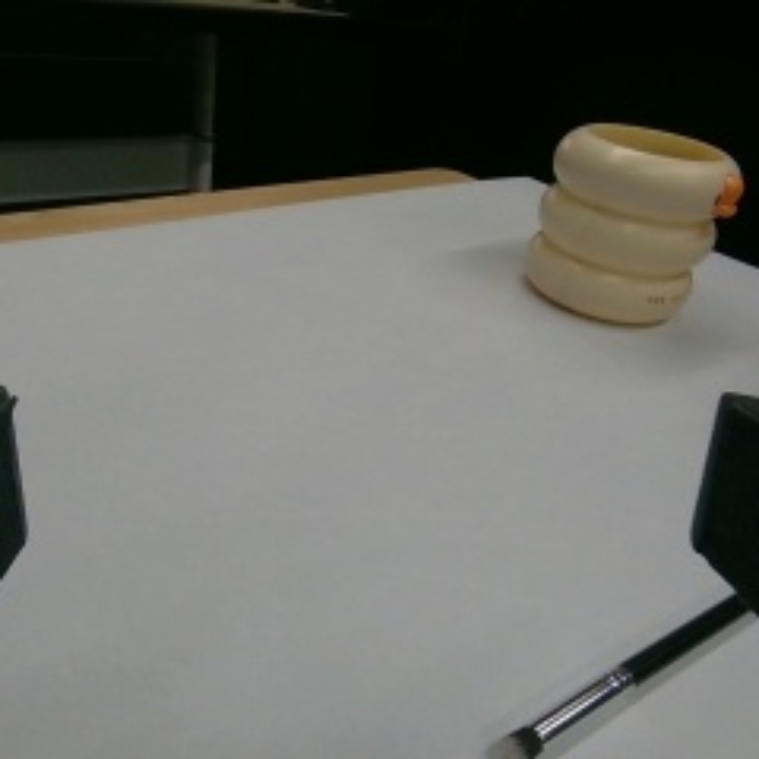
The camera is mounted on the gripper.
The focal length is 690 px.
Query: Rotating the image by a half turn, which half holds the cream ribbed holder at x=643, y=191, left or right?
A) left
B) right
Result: A
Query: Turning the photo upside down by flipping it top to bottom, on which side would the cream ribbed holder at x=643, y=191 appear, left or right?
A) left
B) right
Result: B
